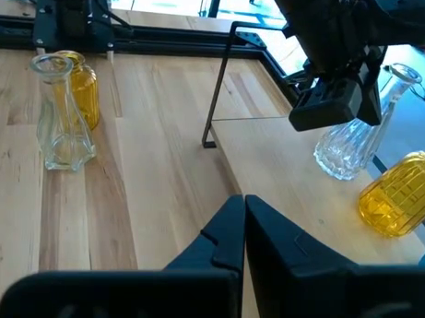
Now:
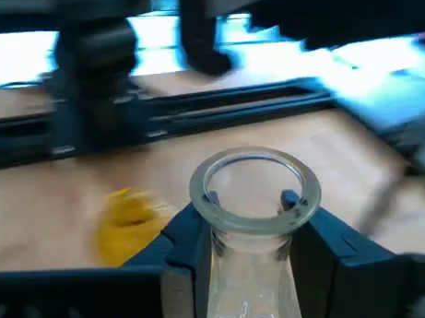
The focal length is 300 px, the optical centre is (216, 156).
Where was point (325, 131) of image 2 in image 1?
[243, 71]
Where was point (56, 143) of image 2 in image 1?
[34, 36]
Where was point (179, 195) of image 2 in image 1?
[117, 87]
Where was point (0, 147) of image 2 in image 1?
out of view
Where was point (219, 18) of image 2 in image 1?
moved
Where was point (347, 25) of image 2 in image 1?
moved
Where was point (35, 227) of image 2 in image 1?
[15, 84]
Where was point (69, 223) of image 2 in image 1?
[38, 86]
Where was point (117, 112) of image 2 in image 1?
[84, 24]
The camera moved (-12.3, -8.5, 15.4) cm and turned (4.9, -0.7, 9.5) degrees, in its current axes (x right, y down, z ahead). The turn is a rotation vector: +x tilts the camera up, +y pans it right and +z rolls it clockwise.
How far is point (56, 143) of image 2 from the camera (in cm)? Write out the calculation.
Same point in image 1: (34, 36)
Lens distortion: small
Corrected for the turn = (34, 36) rotated by (-4.9, 0.7, -9.5) degrees = (29, 95)
Disparity in y = 95 - 143 = -48 px
Pixels from centre = 95 - 156 = -61 px
Depth = (focal length * move down - pixels from centre * move ahead) / disparity = (300 * (-8.5) - (-61) * 15.4) / (-48) = (-2550 - (-939.4)) / (-48) = -1610.6 / (-48) = 33.6 cm
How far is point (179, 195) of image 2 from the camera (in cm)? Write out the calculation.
Same point in image 1: (117, 87)
Lens distortion: small
Corrected for the turn = (117, 87) rotated by (-4.9, 0.7, -9.5) degrees = (115, 130)
Disparity in y = 130 - 195 = -65 px
Pixels from centre = 130 - 156 = -26 px
Depth = (focal length * move down - pixels from centre * move ahead) / disparity = (300 * (-8.5) - (-26) * 15.4) / (-65) = (-2550 - (-400.4)) / (-65) = -2149.6 / (-65) = 33.1 cm
